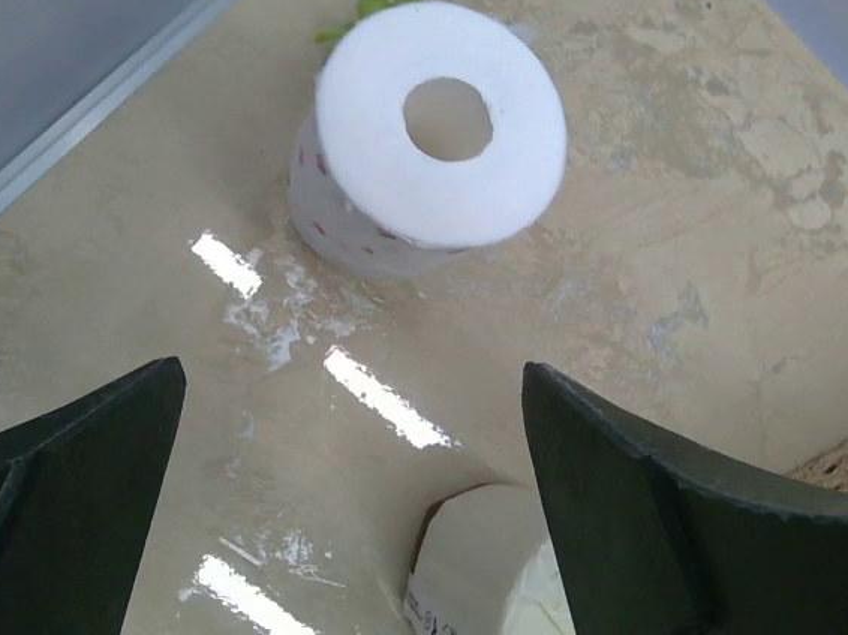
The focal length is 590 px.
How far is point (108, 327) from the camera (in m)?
0.301
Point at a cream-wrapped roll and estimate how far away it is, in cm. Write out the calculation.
Location: (411, 174)
Edges: (372, 16), (460, 251)
Size in the image = √((460 − 372)² + (251 − 16)²) = 251 px
True size ≈ 10.2 cm
Distance = focal length × true size / size in the image = 590 × 10.2 / 251 = 24.0 cm
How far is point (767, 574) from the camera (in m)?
0.057
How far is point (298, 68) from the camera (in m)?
0.347
